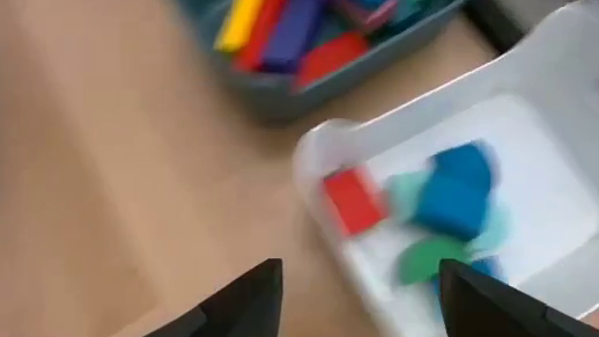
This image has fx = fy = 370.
### Using column numbers that increase to the right, is the column of the red block seen at (340, 50) the smaller number compared with the blue block seen at (453, 204)?
yes

### Pulling the white tray seen at (594, 148) toward the side edge of the photo it's closest to: right or left?
right

### A mislabeled point sits on the blue block seen at (453, 204) although it was supposed to mark the red block seen at (340, 50). Is the mistake an offset to the left or right?
right

### The white tray seen at (594, 148) would vanish from the frame earliest under a pan in which direction, left or right?
left

